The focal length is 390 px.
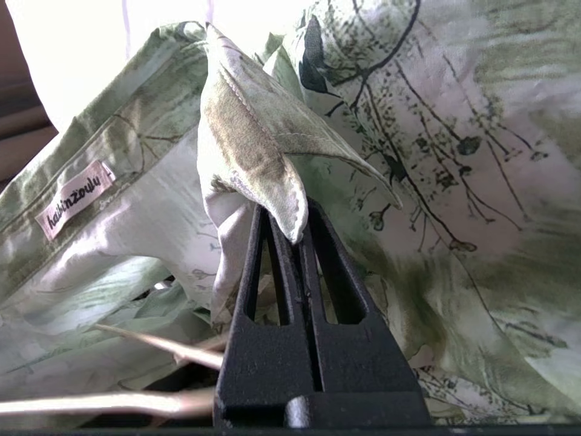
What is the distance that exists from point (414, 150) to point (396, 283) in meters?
0.072

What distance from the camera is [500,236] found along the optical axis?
0.169 meters

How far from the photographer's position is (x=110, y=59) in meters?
0.381

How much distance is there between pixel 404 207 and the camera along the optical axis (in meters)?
0.186

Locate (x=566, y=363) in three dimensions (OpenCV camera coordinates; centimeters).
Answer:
(11.1, 5.9, 16.5)

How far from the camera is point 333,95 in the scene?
0.186 metres

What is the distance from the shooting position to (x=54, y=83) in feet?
1.686

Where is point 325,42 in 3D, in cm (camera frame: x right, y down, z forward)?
(1.5, -7.8, 17.4)

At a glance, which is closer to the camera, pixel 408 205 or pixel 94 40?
pixel 408 205

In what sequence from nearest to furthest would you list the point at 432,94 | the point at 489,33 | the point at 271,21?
the point at 489,33
the point at 432,94
the point at 271,21

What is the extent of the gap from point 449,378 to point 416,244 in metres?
0.084

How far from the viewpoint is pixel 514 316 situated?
0.573 feet

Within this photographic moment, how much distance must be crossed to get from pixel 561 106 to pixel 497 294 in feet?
0.268

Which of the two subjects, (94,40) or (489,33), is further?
(94,40)

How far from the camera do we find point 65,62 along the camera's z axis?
1.514ft

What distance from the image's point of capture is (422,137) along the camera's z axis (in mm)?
169

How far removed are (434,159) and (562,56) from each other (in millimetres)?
55

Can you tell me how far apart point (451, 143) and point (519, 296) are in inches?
2.81

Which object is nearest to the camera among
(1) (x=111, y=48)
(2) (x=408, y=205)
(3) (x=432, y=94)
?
(3) (x=432, y=94)

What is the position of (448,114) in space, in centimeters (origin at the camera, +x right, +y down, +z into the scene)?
(6.2, -4.0, 15.8)

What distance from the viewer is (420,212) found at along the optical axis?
183 mm

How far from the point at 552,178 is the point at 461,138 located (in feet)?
0.112

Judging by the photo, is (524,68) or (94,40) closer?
(524,68)
